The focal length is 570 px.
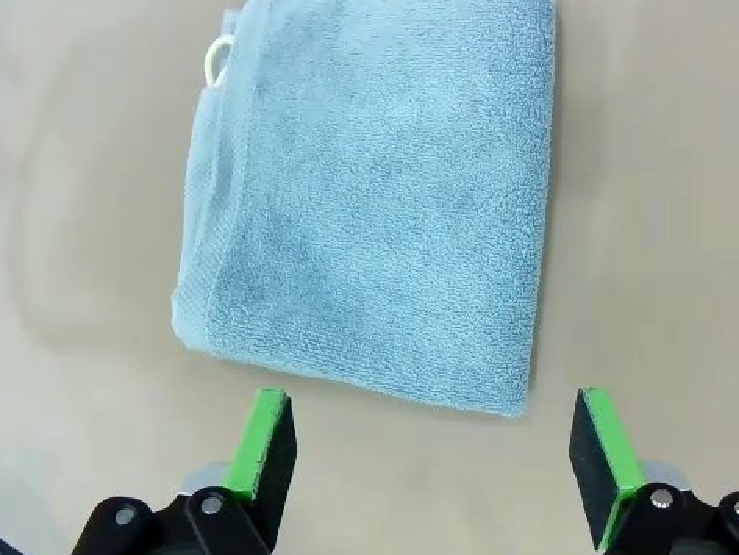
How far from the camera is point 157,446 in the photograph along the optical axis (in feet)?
1.192

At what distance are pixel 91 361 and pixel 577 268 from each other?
1.084 ft

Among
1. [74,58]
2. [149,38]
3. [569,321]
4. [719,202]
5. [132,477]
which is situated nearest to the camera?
[719,202]

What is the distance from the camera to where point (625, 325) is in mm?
235

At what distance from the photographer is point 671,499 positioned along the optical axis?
0.089m

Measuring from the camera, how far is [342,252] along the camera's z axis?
11.00 inches

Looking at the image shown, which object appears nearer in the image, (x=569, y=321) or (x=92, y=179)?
(x=569, y=321)

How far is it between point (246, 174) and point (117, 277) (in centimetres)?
12.6

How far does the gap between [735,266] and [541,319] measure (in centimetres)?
9.2

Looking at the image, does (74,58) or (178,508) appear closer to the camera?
(178,508)

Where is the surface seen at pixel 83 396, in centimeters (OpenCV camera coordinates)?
(-21.8, 9.0, 38.7)

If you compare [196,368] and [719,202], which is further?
[196,368]

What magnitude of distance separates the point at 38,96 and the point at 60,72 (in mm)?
32

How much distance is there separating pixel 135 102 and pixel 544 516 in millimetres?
333

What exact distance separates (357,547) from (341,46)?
0.280 meters

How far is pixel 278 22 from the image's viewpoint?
271mm

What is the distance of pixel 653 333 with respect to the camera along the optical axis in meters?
0.231

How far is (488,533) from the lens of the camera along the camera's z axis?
0.280 metres

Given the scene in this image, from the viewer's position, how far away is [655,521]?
0.279ft

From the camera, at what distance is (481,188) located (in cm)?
24.7

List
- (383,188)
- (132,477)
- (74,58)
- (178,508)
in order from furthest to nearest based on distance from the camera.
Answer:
(132,477)
(74,58)
(383,188)
(178,508)

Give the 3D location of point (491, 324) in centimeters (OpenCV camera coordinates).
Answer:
(5.6, 2.2, 25.7)

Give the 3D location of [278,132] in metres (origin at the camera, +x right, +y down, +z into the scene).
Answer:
(-0.047, -0.074, 0.281)
